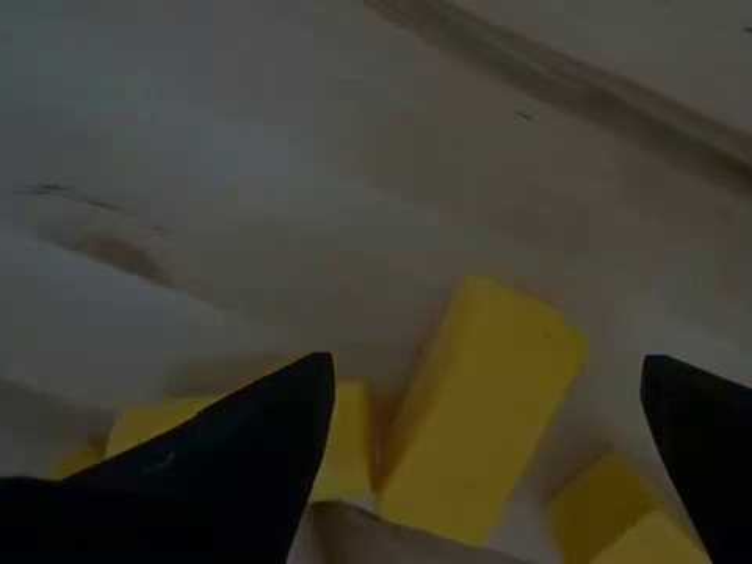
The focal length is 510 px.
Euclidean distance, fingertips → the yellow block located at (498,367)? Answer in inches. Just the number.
0.2
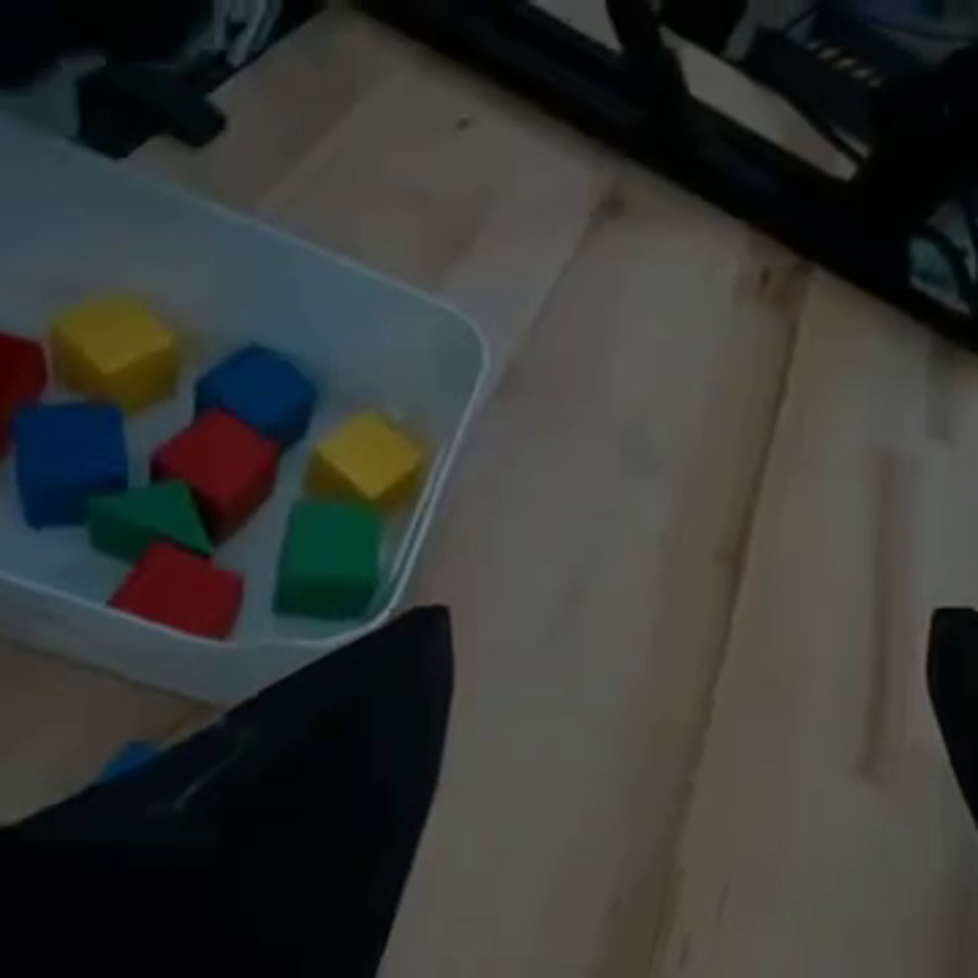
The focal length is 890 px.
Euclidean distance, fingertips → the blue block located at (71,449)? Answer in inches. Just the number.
10.4
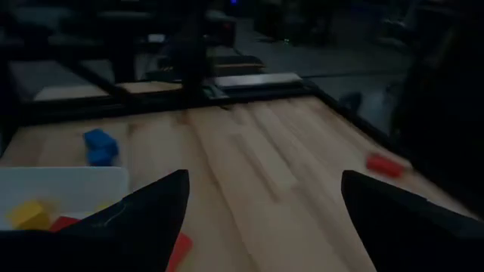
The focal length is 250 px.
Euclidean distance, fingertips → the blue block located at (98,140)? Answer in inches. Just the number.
16.5
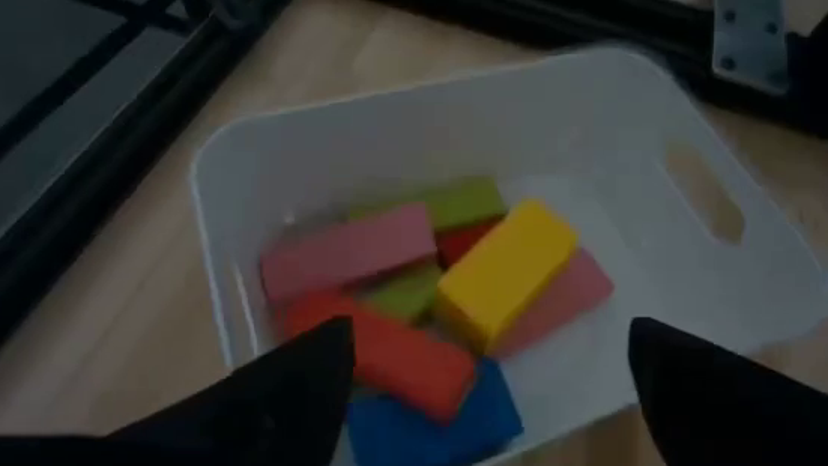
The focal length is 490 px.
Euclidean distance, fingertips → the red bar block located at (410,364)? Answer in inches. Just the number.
2.6
